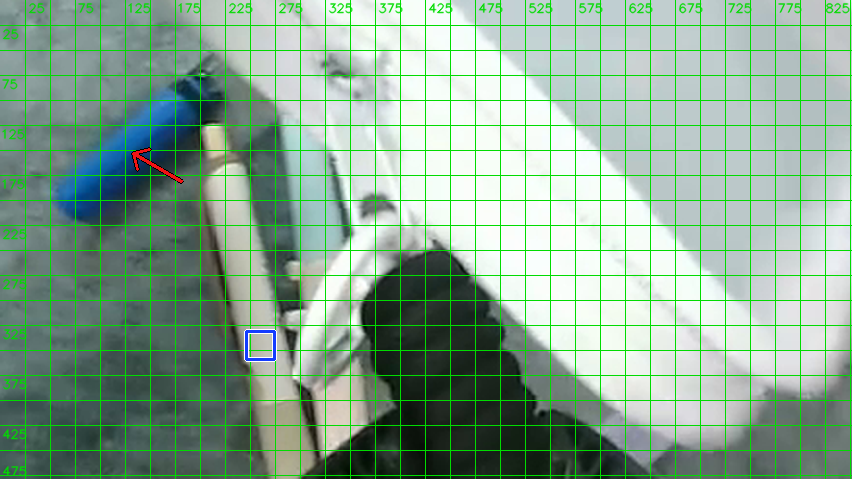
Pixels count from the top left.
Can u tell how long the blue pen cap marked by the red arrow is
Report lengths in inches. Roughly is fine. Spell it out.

Two inches

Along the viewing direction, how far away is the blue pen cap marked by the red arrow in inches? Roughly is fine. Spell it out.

Nine inches

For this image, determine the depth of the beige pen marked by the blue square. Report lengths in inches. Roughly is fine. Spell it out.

Eight inches

